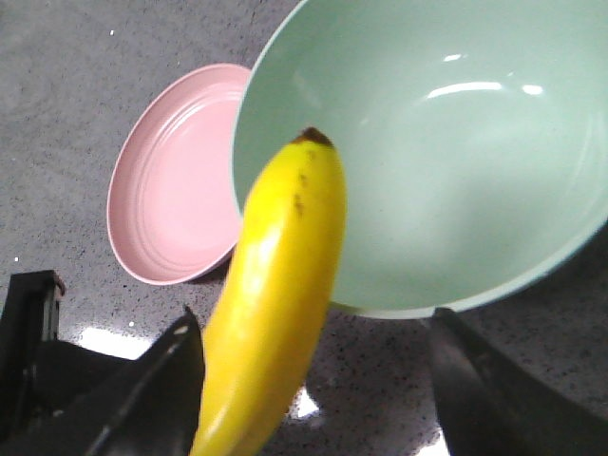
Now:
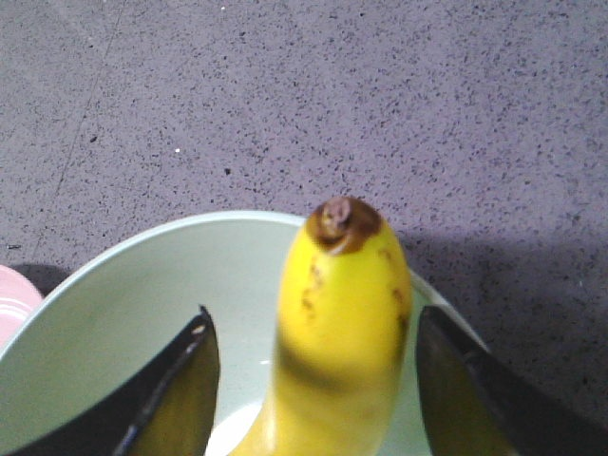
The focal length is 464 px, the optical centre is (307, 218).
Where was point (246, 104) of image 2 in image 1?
out of view
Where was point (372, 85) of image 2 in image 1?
out of view
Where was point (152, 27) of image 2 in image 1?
out of view
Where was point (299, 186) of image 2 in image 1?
out of view
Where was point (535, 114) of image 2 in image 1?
out of view
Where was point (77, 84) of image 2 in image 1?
out of view
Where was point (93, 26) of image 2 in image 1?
out of view
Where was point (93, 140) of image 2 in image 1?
out of view
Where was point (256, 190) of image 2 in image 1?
out of view
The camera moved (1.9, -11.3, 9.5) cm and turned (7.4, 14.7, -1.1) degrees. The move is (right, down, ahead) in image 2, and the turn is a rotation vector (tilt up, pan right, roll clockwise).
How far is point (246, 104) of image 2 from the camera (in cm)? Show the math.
In image 1: out of view, so can't triangulate
Estimated depth ≈ 32.7 cm
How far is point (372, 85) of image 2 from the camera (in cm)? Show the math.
In image 1: out of view, so can't triangulate
Estimated depth ≈ 29.7 cm
